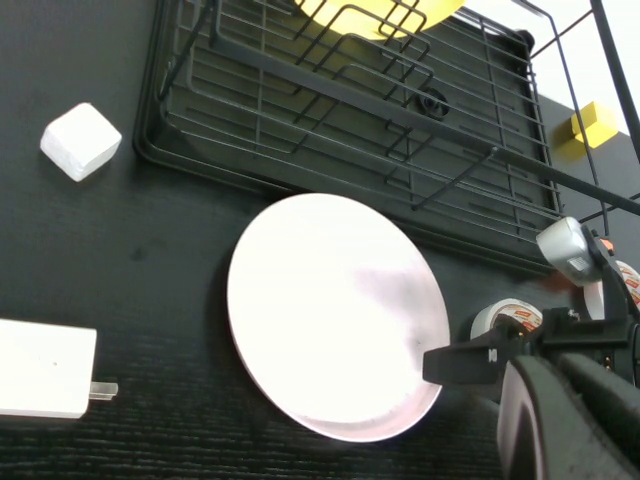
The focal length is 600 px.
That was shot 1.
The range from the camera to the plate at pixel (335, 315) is 18.6 inches.
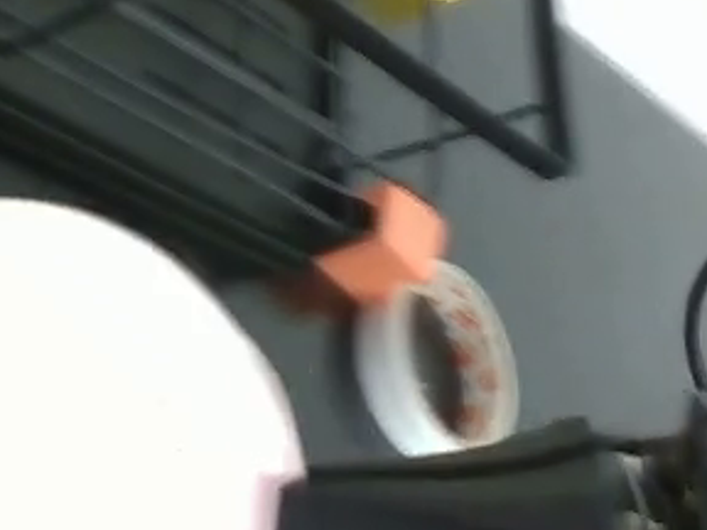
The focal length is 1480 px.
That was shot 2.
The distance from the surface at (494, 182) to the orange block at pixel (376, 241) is 8.1 inches.
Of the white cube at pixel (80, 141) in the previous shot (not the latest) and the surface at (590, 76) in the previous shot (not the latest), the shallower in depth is the white cube at pixel (80, 141) in the previous shot (not the latest).
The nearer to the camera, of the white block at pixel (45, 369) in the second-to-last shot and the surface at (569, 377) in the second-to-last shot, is the surface at (569, 377) in the second-to-last shot.
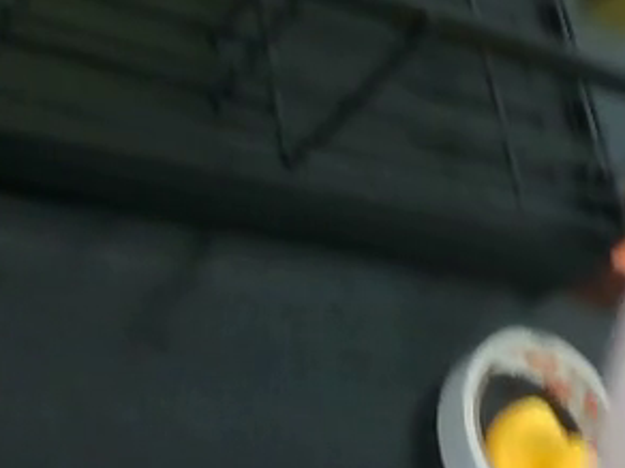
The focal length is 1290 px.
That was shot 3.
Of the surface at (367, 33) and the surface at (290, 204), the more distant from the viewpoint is the surface at (367, 33).
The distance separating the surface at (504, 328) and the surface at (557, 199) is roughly 3.5 inches.
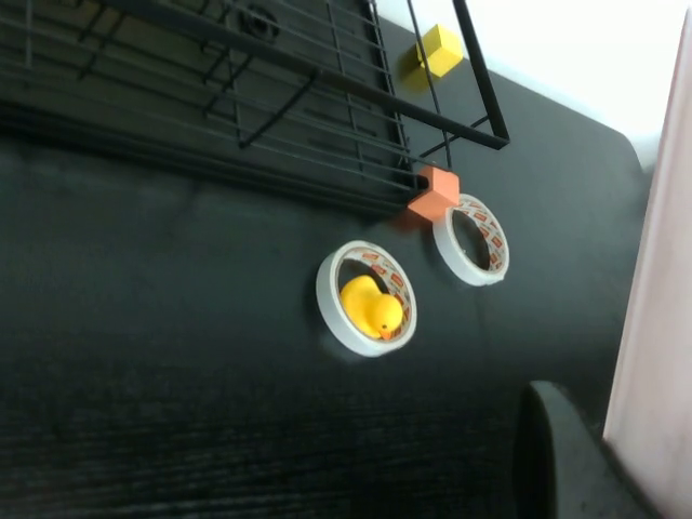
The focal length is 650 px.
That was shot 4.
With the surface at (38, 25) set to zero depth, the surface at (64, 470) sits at -3.6 inches.
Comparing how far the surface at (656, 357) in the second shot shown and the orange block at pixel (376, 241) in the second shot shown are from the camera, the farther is the surface at (656, 357) in the second shot shown.
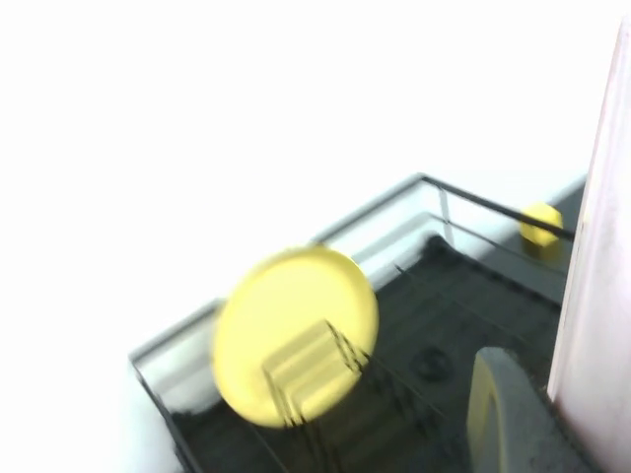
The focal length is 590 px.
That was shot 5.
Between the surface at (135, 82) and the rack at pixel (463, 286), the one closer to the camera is the surface at (135, 82).
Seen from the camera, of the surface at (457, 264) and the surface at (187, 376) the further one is the surface at (457, 264).
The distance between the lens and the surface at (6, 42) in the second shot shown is 20.5 inches.
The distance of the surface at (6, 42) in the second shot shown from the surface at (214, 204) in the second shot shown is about 4.7 inches.
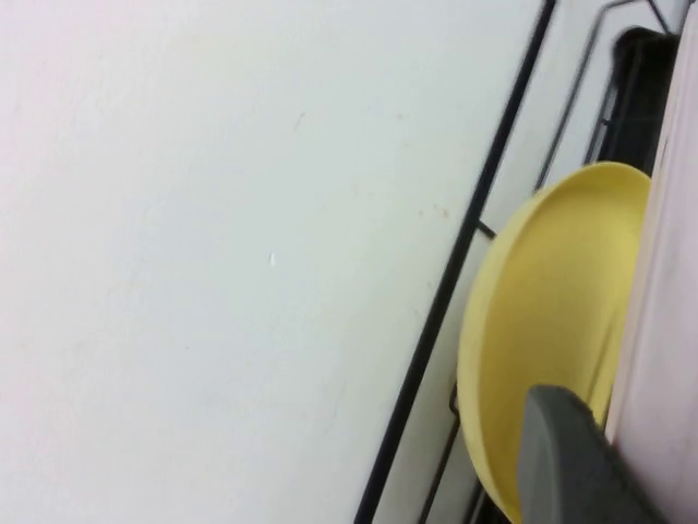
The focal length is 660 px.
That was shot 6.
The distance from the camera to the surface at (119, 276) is 11.0 inches.
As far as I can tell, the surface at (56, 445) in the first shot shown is 13.6 inches from the camera.
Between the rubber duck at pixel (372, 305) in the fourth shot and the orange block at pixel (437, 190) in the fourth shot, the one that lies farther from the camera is the orange block.
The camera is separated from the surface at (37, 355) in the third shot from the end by 14.8 inches.
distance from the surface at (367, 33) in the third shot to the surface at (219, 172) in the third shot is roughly 5.5 inches
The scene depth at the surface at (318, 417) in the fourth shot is 18.8 inches.
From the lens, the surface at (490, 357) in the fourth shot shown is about 24.8 inches away.
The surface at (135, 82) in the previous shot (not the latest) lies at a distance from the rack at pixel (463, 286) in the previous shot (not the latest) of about 18.9 inches.
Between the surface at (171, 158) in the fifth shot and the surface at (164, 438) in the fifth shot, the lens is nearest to the surface at (171, 158) in the fifth shot.
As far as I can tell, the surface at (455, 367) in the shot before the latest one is 26.7 inches from the camera.
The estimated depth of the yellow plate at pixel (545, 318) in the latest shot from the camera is 14.2 inches.
